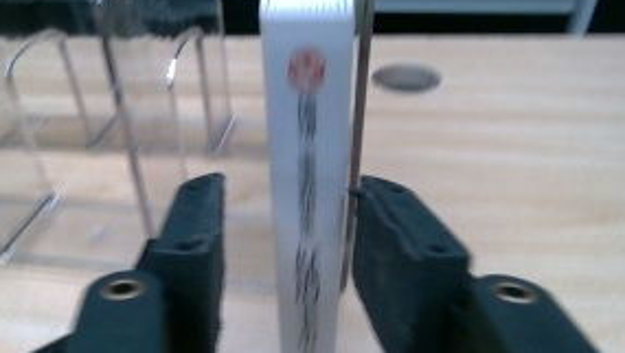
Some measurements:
Which of these is closer to the viewer: the upright white book at 312,211 or the point at 400,93?
The upright white book at 312,211 is closer.
So is the point at 569,14 further from the camera than 100 cm, would you say?
Yes
Where along the depth axis is the point at 196,224, counting from the camera? Round it.
I'd estimate 8 cm.
For this image, determine the depth of the point at 466,44. Round it.
The point at 466,44 sits about 42 cm away.
Give me the depth of the point at 529,62. Round it.
The depth is 39 cm.
Estimate the camera's range to the point at 604,272. Round it.
Close to 21 cm.
